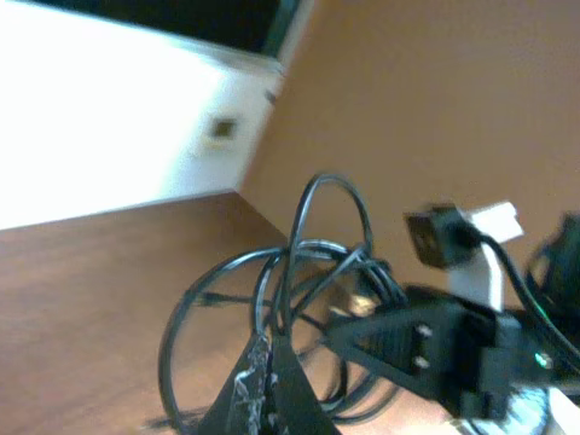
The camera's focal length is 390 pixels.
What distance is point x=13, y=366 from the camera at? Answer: Estimated at 20.8 in.
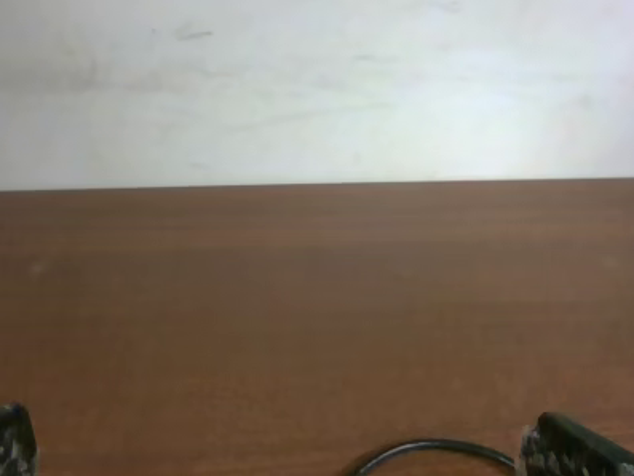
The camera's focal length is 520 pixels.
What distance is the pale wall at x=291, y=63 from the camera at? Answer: Estimated at 22.3 in.
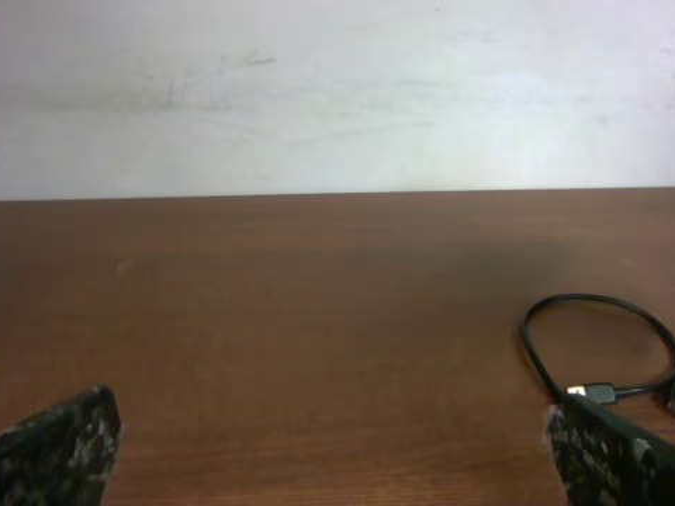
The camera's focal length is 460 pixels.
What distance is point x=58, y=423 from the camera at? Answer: Estimated at 3.0 in.
